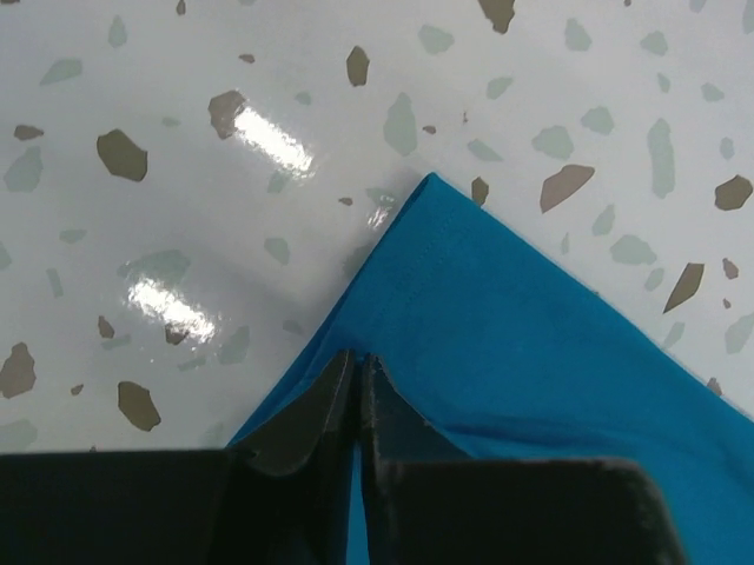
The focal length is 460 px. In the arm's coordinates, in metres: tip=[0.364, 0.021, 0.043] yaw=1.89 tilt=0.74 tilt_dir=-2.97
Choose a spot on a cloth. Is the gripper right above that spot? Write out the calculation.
Cloth: at (507, 352)
Where the gripper would land: (352, 340)
Gap right in the picture ≈ 0.063 m
Gap up in the picture ≈ -0.007 m
Picture right, in the arm's axes = (cos(yaw), sin(yaw)) = (cos(1.89), sin(1.89)) = (-0.314, 0.949)
Picture up, in the arm's axes = (-sin(yaw), cos(yaw)) = (-0.949, -0.314)
Move = gap right × picture right + gap up × picture up = 0.063 × (-0.314, 0.949) + (-0.007) × (-0.949, -0.314) = (-0.013, 0.062) m
New position = tip + move = (0.364, 0.021) + (-0.013, 0.062) = (0.351, 0.083) m
Length of the move = √((-0.013)² + 0.062²) = 0.063 m
Lined up (within 0.02 m)? 0.063 ≥ 0.02, so no
